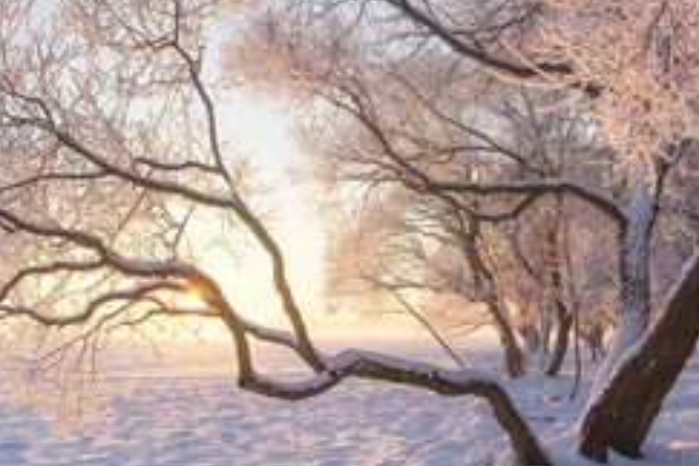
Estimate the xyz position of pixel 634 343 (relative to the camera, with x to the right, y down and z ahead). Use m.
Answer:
(2.64, 1.02, 8.95)

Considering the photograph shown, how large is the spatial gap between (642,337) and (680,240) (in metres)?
8.83

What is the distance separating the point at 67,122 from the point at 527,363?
82.2 ft

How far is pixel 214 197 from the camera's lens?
27.9 ft

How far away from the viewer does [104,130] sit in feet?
27.7

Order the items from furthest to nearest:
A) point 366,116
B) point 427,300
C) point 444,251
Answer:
point 427,300, point 444,251, point 366,116

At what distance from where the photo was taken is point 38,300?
330 inches

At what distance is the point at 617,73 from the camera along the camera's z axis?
425 cm

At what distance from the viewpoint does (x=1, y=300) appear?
25.6 ft

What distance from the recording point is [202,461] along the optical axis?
11.9m

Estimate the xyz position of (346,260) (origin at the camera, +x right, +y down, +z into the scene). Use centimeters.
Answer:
(-7, 66, 2381)

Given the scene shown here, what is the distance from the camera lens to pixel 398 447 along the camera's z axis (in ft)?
41.5

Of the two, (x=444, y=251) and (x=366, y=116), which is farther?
(x=444, y=251)

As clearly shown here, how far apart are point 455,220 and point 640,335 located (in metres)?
11.4

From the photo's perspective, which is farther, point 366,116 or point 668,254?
point 668,254

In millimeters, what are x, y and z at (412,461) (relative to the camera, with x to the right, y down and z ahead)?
(729, 2621, 11174)

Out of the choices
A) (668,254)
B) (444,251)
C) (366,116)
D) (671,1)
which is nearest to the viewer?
(671,1)

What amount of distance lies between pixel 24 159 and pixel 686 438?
741cm

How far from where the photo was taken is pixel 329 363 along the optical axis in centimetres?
823

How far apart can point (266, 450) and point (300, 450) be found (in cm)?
48

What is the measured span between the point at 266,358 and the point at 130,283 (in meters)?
45.7

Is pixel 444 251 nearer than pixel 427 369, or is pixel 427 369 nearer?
pixel 427 369

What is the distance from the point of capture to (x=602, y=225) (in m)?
21.1
